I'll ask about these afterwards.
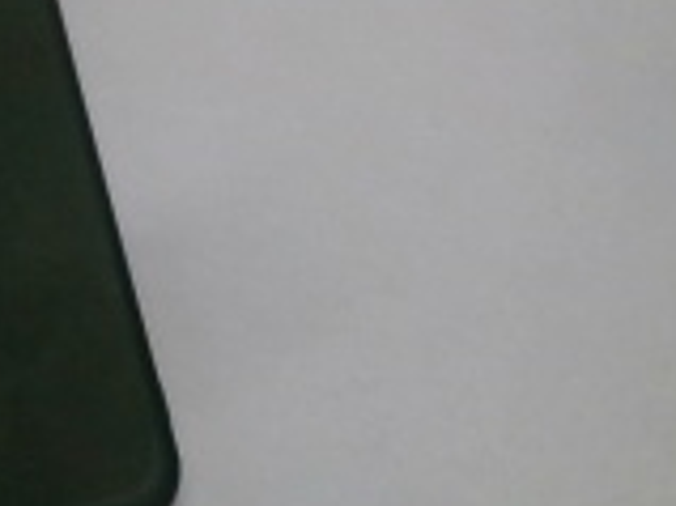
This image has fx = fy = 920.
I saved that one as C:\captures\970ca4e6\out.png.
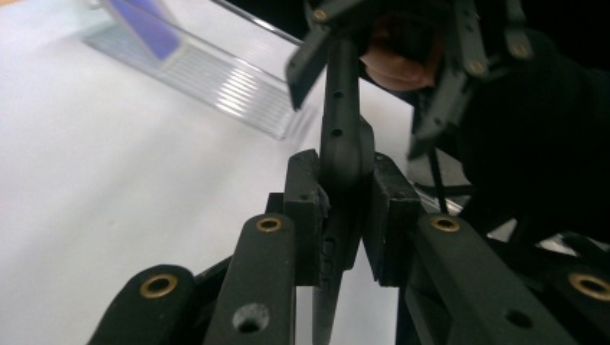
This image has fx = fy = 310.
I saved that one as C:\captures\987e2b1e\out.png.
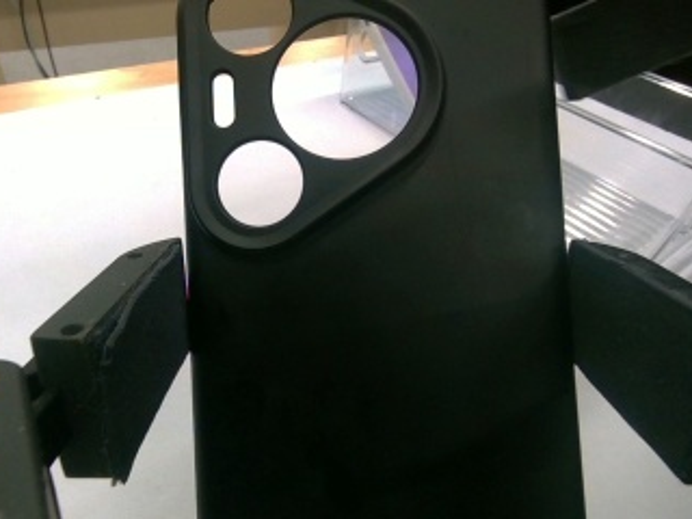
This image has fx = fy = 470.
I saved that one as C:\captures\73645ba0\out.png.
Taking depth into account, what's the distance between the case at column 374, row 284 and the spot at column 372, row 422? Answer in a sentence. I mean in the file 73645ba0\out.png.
Measured in 3D, the distance from the case at column 374, row 284 to the spot at column 372, row 422 is 2.4 cm.
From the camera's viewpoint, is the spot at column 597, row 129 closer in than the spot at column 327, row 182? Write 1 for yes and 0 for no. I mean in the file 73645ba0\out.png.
0
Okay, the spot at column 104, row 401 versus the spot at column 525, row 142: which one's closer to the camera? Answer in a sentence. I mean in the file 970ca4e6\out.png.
Of the spot at column 104, row 401 and the spot at column 525, row 142, the one in front from the camera's view is the spot at column 104, row 401.
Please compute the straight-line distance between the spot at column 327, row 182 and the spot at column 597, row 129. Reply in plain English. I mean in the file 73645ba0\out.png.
Straight-line distance, the spot at column 327, row 182 to the spot at column 597, row 129: 23.9 cm.
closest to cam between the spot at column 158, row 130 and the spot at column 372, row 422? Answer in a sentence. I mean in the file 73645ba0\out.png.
Comparing the spot at column 158, row 130 and the spot at column 372, row 422, the smaller distance from the camera belongs to the spot at column 372, row 422.
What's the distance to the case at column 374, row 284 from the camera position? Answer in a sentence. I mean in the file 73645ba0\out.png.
The case at column 374, row 284 appears at a camera distance of 8.2 cm.
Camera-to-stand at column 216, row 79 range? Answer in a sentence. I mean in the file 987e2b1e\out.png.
The z-distance from the camera to the stand at column 216, row 79 is 38.1 cm.
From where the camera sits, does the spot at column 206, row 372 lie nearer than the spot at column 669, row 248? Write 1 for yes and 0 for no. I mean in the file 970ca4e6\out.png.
1
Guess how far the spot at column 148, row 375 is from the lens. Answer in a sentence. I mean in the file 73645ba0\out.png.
The distance from the camera to the spot at column 148, row 375 comes out to 7.1 cm.
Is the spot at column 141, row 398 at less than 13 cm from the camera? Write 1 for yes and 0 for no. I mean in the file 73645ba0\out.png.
1
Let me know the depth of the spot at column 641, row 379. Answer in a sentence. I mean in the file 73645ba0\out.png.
The photo places the spot at column 641, row 379 at a depth of 7.1 cm.
